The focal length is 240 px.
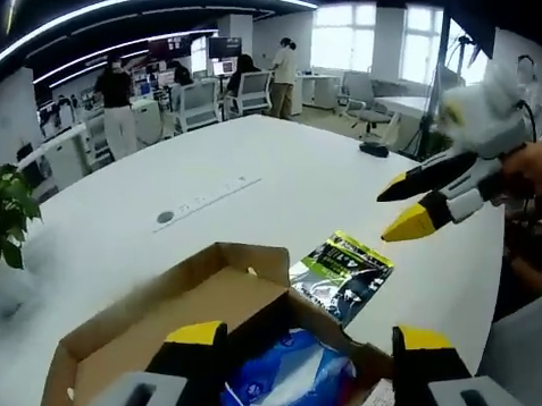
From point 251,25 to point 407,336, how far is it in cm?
676.4

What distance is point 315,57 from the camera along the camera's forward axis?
4481 mm

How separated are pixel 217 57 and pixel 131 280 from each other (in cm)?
348.4

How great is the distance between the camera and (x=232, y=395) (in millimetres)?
156

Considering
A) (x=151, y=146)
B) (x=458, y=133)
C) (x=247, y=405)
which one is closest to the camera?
(x=247, y=405)

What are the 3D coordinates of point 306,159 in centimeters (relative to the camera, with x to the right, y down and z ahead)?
(10.1, -12.8, 68.8)

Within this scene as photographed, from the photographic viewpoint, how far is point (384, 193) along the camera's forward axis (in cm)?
25.4

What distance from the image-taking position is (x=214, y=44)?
9.267 feet

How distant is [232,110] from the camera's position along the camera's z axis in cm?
297.3

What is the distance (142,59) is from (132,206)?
6.001m

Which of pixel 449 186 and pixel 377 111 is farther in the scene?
pixel 377 111

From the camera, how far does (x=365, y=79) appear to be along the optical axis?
291.2 centimetres

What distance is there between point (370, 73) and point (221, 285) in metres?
4.804

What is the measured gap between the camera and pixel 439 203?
16.3 cm

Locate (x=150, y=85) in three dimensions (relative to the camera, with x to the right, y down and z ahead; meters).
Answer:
(-2.659, -2.484, 4.203)

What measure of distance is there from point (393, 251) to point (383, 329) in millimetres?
155

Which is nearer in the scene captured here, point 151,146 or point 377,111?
point 151,146

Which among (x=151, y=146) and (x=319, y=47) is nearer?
(x=151, y=146)

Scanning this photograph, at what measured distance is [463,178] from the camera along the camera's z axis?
161 mm

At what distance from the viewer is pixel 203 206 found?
0.510 meters

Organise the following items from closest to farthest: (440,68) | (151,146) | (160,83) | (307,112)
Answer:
1. (440,68)
2. (151,146)
3. (160,83)
4. (307,112)

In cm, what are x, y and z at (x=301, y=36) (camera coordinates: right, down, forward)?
(51.8, -379.2, 445.9)

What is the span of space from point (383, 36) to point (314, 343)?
4.988 meters
